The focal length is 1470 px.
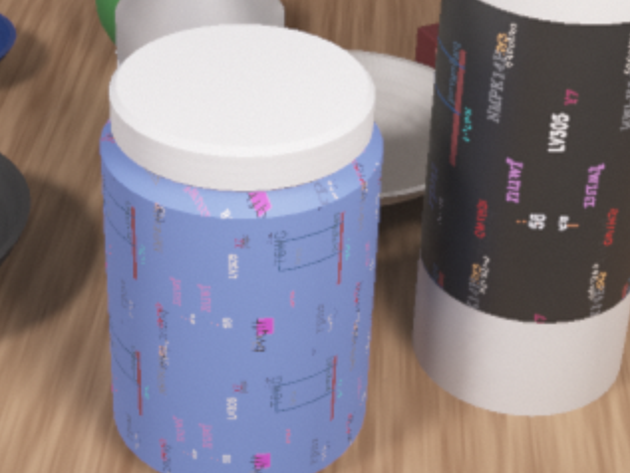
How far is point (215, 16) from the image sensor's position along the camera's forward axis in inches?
19.11

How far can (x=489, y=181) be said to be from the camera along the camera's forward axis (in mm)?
461

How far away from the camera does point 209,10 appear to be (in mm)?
485

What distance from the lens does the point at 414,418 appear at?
0.505 m

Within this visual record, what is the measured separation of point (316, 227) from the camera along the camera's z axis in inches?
16.44

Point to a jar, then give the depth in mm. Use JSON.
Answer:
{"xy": [241, 253], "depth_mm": 415}

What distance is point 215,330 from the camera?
43.1 centimetres
